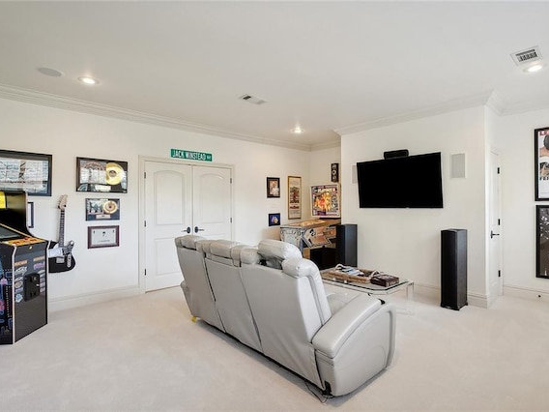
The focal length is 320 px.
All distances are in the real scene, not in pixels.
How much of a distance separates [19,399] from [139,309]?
1856mm

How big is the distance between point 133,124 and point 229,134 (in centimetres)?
163

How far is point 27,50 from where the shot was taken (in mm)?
2906

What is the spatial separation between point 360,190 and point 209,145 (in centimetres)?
272

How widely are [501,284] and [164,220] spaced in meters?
5.14

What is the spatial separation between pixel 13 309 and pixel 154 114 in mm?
2961

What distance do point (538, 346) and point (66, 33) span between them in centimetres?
487

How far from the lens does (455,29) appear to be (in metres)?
2.44

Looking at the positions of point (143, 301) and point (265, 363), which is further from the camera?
point (143, 301)

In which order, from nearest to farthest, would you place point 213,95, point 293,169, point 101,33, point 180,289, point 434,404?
point 434,404
point 101,33
point 213,95
point 180,289
point 293,169

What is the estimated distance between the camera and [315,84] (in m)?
3.60

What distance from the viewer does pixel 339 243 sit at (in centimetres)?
514

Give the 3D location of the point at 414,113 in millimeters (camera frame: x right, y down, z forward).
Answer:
(2023, -1335, 4510)

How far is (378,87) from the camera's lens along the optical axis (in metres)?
3.67

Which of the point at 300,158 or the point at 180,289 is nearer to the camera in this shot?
the point at 180,289

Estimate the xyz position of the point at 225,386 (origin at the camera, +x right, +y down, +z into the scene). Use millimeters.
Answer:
(-355, 1322, 2346)

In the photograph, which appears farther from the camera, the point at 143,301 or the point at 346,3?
the point at 143,301

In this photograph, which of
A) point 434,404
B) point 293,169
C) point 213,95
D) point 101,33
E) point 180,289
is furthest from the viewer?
point 293,169

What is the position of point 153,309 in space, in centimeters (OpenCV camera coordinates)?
(-155, 132, 415)

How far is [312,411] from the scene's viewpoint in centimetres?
204

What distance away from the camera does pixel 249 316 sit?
8.60 feet

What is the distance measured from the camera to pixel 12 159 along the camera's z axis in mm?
3874

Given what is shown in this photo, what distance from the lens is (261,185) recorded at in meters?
6.35
